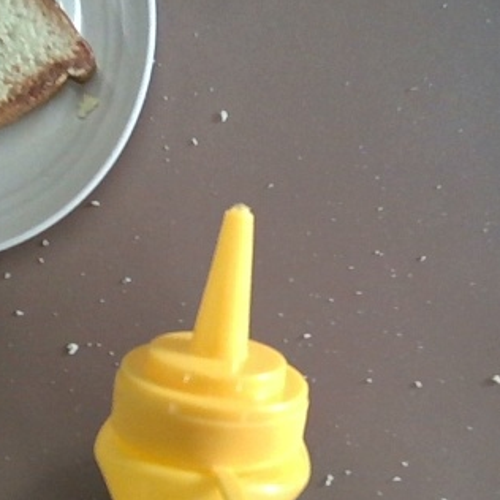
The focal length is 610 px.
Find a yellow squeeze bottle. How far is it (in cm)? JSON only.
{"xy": [203, 459], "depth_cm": 10.7}
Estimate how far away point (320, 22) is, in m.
0.282
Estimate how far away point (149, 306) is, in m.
0.298
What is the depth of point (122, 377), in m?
0.113
